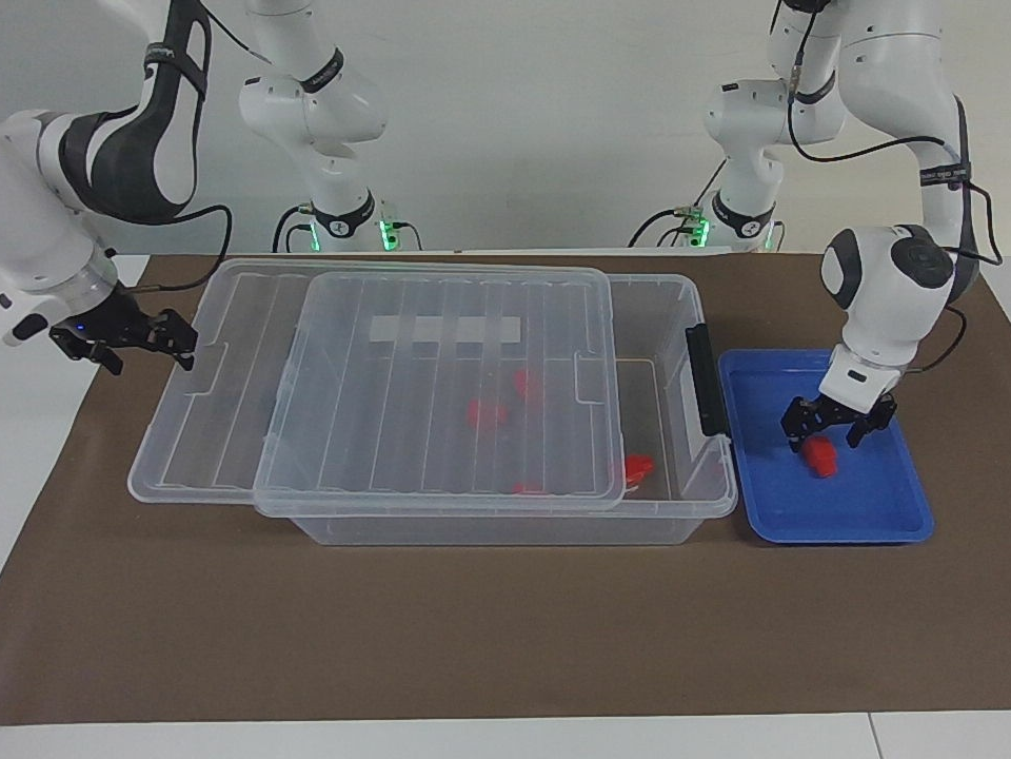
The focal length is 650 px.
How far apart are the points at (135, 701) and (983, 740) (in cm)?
102.9
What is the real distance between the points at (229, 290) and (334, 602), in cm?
46.5
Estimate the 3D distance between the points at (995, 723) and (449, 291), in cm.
89.9
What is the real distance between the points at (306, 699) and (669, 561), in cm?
49.7
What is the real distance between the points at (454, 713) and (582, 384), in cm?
43.6
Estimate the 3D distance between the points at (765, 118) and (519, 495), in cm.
80.0
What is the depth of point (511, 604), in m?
0.864
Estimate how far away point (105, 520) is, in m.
0.919
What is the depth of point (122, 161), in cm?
60.7
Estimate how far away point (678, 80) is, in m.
1.628
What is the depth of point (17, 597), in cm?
85.4
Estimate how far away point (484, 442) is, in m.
0.805
